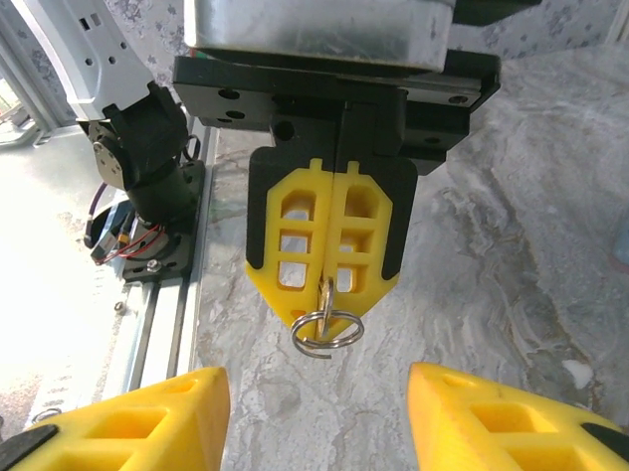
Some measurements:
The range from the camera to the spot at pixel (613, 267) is 13.3 inches.
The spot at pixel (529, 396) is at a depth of 2.9 inches.
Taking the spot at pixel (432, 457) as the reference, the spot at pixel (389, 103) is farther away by 1.5 inches.
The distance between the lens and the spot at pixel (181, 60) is 4.4 inches.
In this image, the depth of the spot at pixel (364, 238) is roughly 5.0 inches.
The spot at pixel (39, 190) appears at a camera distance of 21.5 inches.
